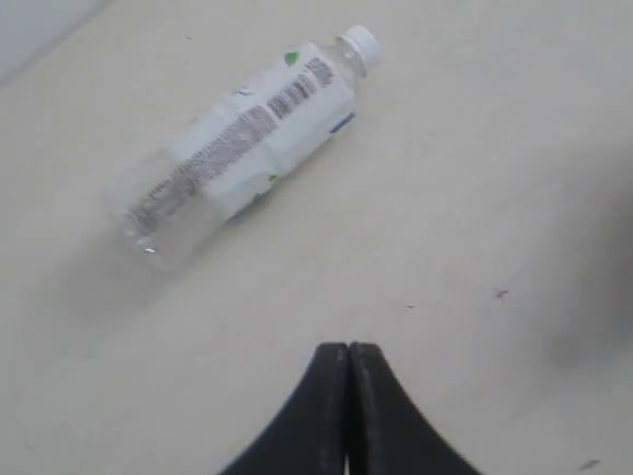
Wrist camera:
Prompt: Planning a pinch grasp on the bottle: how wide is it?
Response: 6.1 cm

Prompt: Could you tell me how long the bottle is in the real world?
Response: 20.8 cm

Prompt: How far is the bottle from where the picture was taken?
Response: 33.5 cm

